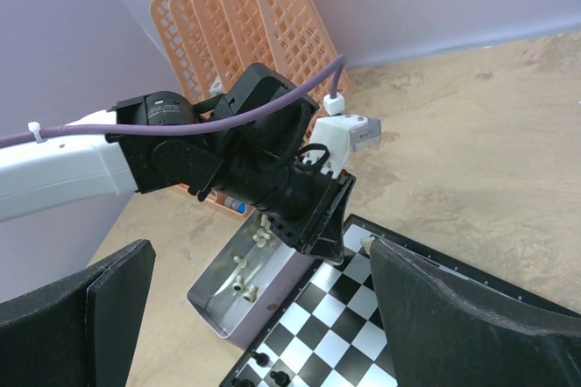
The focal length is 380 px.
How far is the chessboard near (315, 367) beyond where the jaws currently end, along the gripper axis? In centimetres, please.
4 cm.
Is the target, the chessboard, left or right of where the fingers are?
Right.
